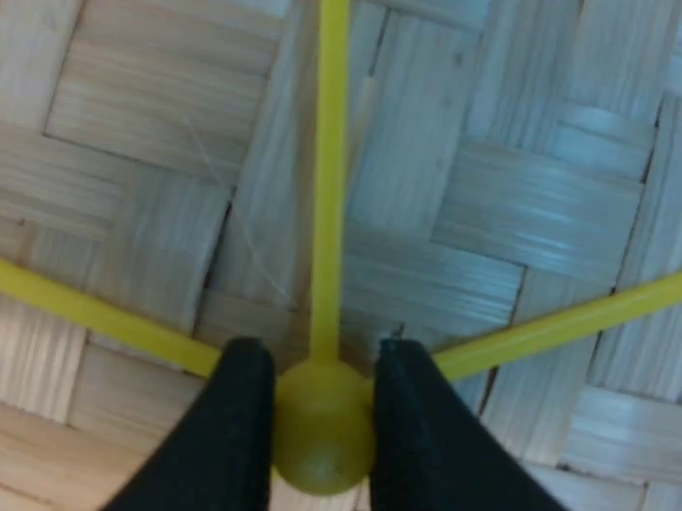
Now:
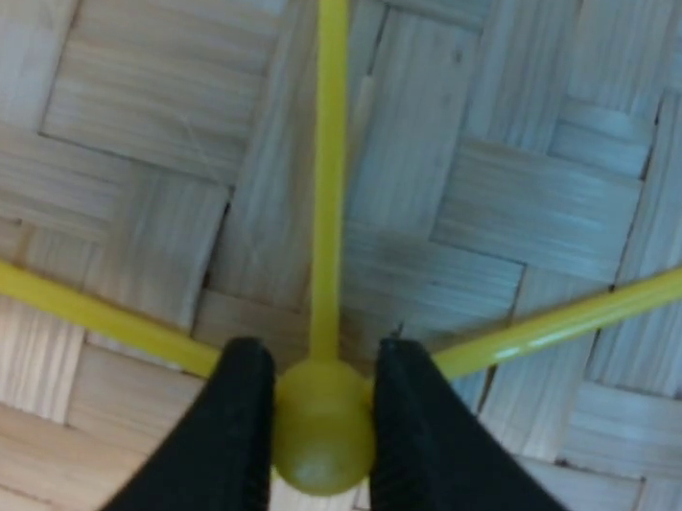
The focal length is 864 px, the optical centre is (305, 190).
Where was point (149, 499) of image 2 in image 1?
on the gripper
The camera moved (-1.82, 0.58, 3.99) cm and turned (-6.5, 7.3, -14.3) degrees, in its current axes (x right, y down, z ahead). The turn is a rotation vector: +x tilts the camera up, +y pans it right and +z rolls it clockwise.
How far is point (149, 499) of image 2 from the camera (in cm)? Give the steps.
Match in image 1: it moves with the camera, so can't triangulate
Depth by eye ≈ 7.9 cm
